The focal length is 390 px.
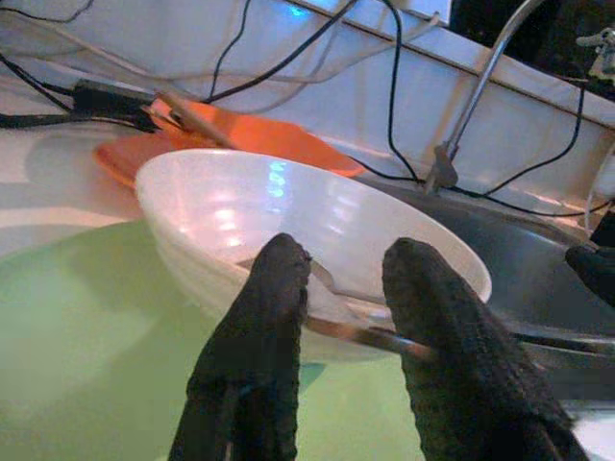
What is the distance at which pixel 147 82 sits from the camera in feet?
1.631

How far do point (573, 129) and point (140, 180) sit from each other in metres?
0.791

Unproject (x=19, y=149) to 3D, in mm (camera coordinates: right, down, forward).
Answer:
(-230, -65, 303)

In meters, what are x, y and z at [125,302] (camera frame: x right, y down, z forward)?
(-0.075, 0.028, 0.155)

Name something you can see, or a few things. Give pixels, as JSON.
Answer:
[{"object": "handle", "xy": [355, 332]}]

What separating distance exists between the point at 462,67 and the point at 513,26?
0.269ft

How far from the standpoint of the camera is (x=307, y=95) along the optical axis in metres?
0.563

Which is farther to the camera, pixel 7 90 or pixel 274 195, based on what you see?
pixel 7 90

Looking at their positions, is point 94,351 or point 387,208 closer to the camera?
point 94,351

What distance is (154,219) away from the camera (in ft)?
0.466

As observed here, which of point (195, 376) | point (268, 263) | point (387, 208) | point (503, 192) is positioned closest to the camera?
point (195, 376)

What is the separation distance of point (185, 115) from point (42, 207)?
106mm

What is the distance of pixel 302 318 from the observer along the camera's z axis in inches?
2.98

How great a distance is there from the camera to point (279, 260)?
0.088 meters

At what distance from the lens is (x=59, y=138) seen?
348 mm

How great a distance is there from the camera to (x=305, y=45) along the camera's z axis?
484 mm

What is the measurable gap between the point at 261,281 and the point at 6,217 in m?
0.219

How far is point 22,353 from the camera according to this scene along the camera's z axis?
0.409 ft
